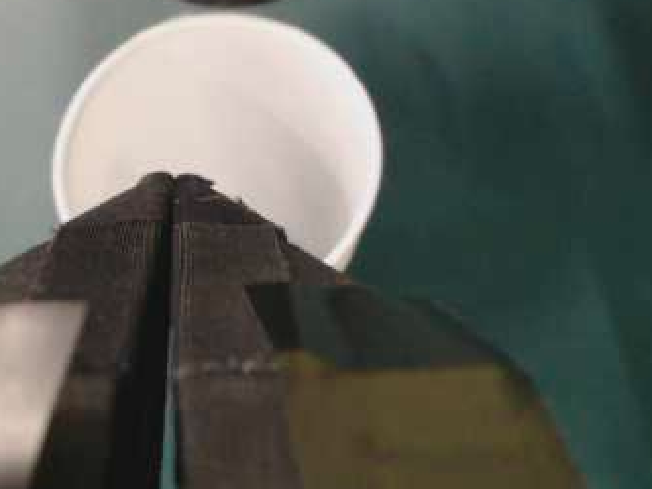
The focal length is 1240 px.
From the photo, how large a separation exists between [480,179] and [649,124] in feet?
0.166

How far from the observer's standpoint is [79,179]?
29.9 cm

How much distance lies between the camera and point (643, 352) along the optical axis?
329 millimetres

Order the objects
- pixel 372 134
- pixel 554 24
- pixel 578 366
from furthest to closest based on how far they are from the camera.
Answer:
pixel 554 24 → pixel 578 366 → pixel 372 134

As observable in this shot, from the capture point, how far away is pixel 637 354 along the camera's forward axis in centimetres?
32.8

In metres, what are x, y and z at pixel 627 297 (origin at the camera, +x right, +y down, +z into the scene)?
(0.080, 0.014, 0.335)

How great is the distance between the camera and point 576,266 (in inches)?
13.39

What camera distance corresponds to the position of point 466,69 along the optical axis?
369 mm

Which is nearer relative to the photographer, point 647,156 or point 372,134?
point 372,134

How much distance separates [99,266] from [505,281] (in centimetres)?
25.7

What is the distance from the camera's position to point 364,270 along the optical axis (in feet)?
1.135

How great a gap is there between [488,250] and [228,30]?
97 mm

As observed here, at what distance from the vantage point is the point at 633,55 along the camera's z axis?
365 mm

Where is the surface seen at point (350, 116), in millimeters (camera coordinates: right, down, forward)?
(6, -31, 295)

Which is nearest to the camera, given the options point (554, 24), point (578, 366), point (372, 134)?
point (372, 134)

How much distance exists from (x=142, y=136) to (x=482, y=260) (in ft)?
0.325

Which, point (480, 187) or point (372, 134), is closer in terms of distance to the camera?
point (372, 134)

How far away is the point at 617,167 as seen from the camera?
35.1cm

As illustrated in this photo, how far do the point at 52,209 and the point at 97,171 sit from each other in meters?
0.063

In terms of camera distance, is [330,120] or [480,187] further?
[480,187]

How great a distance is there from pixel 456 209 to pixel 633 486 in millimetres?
89

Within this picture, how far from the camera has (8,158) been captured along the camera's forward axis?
372 millimetres

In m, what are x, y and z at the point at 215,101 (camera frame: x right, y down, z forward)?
(-0.029, -0.038, 0.325)
